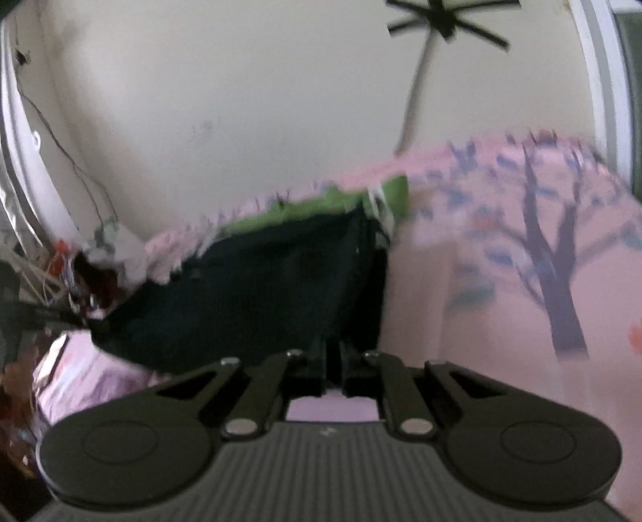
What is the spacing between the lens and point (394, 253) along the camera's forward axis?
0.300m

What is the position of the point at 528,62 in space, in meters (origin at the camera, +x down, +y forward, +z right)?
(-0.345, 0.328, 0.328)

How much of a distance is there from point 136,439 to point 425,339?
0.621ft

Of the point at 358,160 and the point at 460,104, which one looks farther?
the point at 358,160

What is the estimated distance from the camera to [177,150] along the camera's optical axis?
619 mm

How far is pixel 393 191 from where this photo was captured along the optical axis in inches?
14.65

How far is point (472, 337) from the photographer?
0.184m

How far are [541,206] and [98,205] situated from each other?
46.14 inches

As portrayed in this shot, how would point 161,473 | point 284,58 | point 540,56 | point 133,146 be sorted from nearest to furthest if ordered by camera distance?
point 161,473 → point 540,56 → point 284,58 → point 133,146

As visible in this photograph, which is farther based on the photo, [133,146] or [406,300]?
[133,146]

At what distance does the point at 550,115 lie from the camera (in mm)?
367

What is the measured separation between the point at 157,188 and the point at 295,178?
417mm

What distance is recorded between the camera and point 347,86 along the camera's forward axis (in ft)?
1.495

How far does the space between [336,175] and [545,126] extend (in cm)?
41.5

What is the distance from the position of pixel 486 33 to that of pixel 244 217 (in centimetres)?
62.5

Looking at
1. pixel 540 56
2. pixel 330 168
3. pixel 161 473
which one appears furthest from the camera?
pixel 330 168

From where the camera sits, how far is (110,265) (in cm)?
51.1

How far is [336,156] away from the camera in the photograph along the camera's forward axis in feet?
1.789

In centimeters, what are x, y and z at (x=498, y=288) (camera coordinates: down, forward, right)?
(1.4, 20.6, 12.9)

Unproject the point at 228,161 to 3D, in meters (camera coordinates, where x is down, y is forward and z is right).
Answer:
(-0.241, 0.610, -0.226)

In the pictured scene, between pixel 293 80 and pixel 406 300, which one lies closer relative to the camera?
pixel 406 300

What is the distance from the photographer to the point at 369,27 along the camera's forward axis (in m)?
0.376

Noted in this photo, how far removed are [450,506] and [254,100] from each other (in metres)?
0.625
